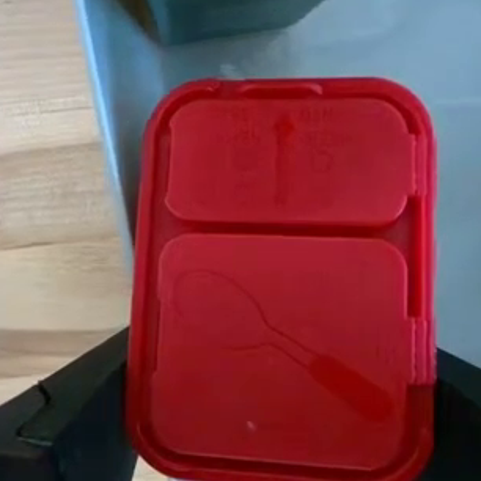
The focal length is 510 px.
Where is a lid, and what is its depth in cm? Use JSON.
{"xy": [282, 359], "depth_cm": 7.6}
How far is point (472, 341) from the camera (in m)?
0.183
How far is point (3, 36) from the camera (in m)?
0.154
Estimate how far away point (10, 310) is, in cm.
17.8
